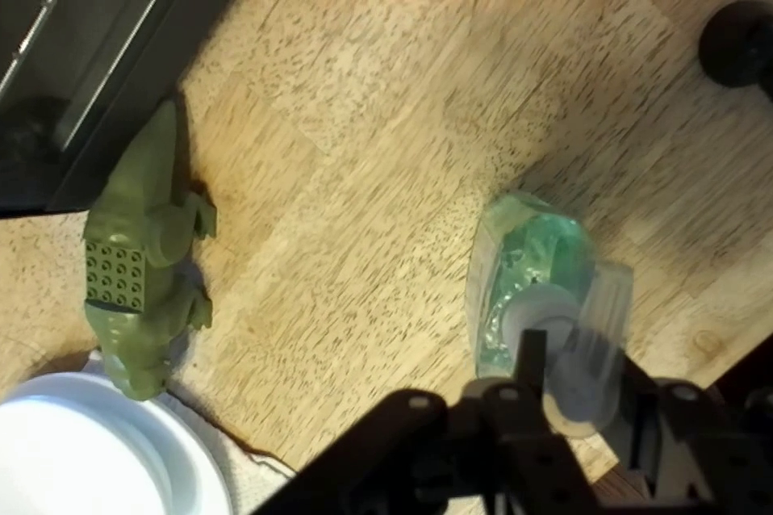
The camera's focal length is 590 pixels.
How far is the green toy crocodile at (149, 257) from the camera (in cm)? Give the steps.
True span: about 14.7 cm
Edge pixels: (149, 120), (149, 397)
Span in the image = 397 - 120 = 277 px
Depth = focal length * true span / span in the image = 590 * 14.7 / 277 = 31.3 cm
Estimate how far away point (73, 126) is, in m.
0.27
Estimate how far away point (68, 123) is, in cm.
26.7
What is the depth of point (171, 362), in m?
0.36
